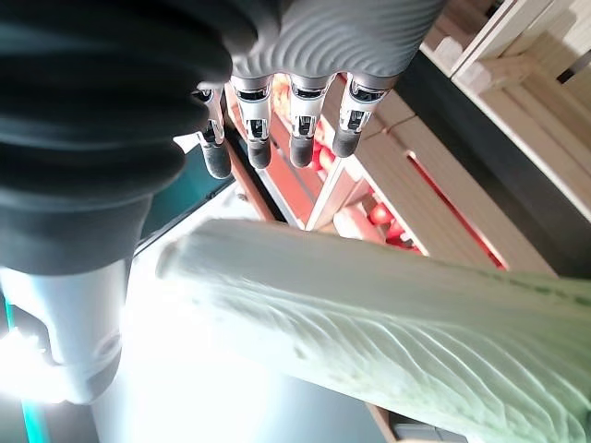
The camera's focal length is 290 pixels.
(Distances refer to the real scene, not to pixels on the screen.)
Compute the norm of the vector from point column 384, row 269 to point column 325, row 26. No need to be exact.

About 8 cm

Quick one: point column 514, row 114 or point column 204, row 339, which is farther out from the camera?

Point column 514, row 114

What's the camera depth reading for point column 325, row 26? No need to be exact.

About 6 cm

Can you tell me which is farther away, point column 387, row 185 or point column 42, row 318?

Point column 387, row 185

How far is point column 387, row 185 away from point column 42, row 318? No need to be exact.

About 43 cm

